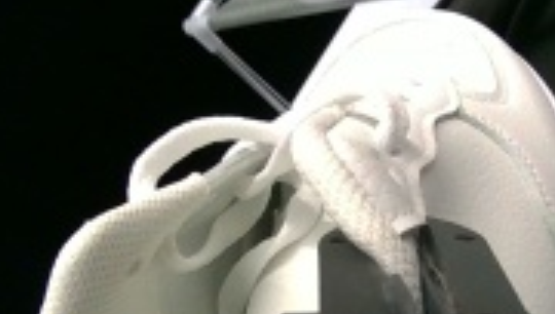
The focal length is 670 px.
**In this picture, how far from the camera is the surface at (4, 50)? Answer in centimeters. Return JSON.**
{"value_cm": 123.6}

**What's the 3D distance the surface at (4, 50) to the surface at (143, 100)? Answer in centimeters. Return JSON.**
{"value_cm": 26.2}

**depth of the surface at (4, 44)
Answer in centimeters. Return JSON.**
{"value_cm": 123.5}

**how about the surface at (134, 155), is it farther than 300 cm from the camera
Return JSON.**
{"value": false}

